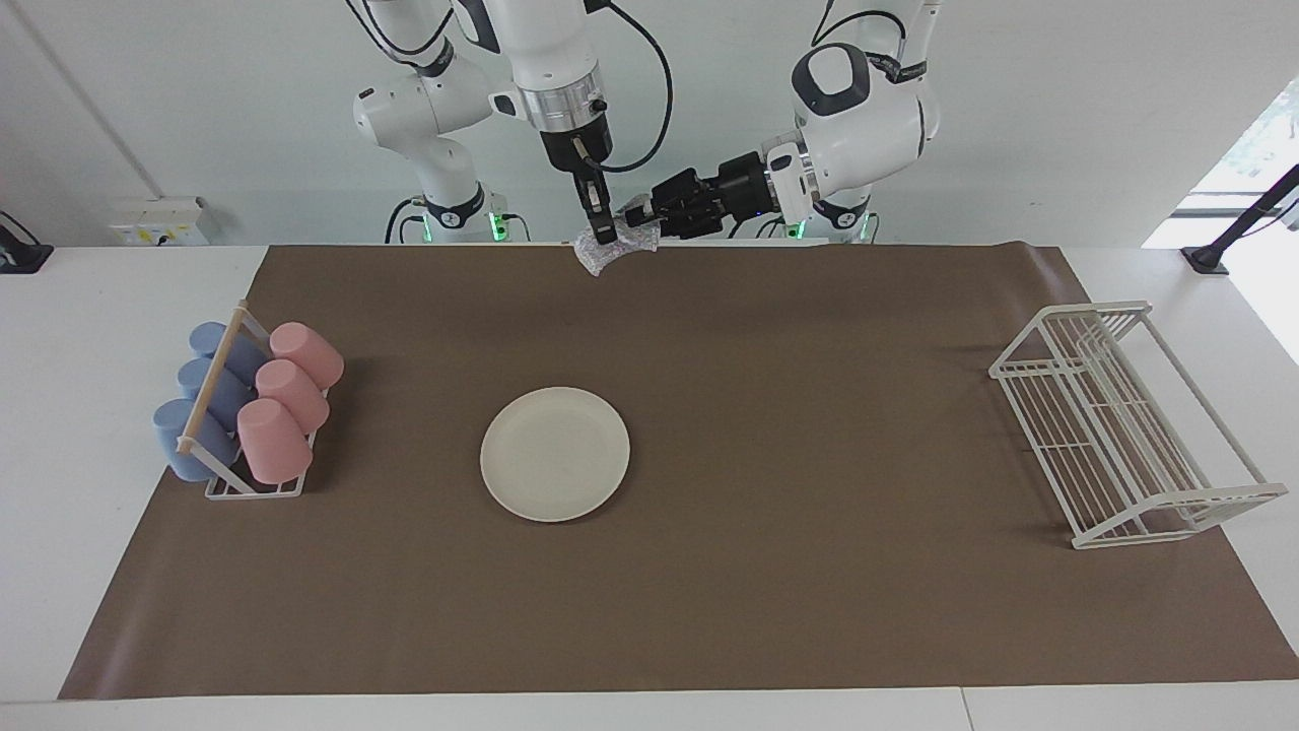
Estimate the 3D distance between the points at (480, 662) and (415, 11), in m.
0.972
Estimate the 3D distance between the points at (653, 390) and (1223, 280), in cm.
117.1
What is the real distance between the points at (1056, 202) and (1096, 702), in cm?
172.7
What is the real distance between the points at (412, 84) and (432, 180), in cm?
18.3
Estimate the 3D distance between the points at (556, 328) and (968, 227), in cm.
163.9
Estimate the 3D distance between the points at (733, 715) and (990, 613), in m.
0.379
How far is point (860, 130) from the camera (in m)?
0.680
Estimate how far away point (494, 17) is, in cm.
56.9
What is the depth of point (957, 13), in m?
1.524
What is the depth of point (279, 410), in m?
0.836
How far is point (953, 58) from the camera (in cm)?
161.6
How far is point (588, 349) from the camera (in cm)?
109.5
